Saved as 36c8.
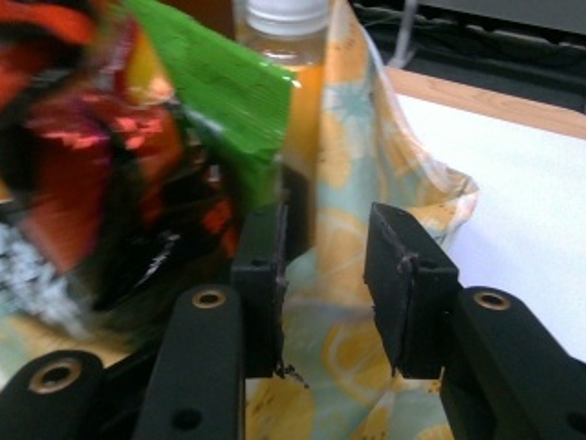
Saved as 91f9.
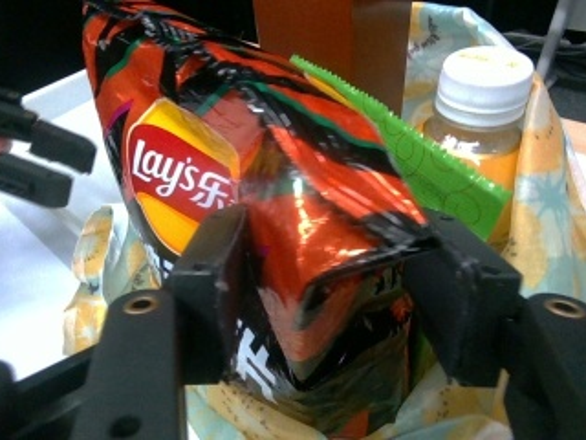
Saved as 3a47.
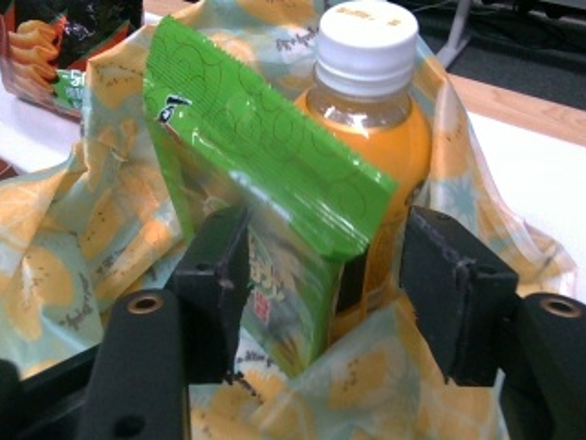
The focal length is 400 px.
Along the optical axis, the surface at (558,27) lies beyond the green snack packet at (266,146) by 155 cm.
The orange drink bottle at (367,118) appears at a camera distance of 13 cm.
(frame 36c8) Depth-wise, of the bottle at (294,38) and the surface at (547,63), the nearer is the bottle at (294,38).
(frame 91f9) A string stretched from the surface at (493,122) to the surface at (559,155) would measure 3 cm.
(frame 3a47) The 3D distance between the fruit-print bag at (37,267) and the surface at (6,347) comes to 3 cm.
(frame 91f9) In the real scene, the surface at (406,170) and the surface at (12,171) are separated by 21 cm, point to point.
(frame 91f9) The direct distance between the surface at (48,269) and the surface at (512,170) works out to 34 cm.
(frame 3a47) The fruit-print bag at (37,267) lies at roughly 17 cm from the camera.
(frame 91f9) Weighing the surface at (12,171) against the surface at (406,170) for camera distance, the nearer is the surface at (406,170).
